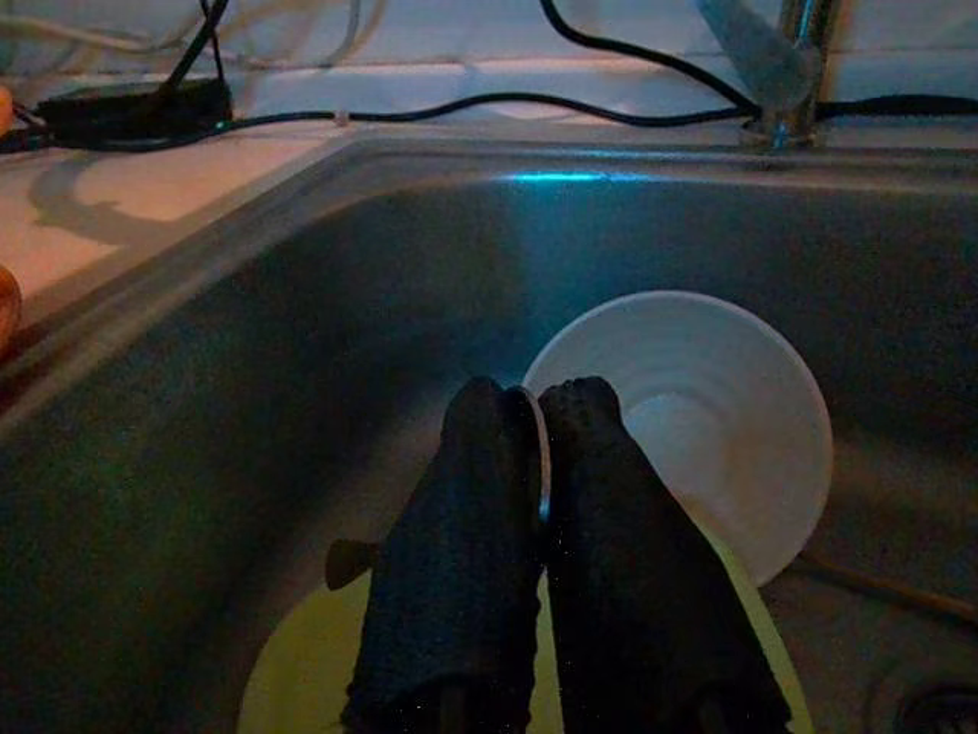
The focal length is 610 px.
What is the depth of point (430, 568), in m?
0.062
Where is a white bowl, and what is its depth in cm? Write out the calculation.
Pixel: (725, 412)
Endpoints: (592, 309), (823, 506)
Apparent span = √((823 - 592)² + (506 - 309)²) = 304 px
True span ≈ 15.6 cm
Depth = focal length · true span / apparent span = 610 · 15.6 / 304 = 31.3 cm
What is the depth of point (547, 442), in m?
0.085
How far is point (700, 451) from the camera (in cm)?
34.6
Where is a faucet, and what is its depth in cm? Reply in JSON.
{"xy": [780, 61], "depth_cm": 29.1}
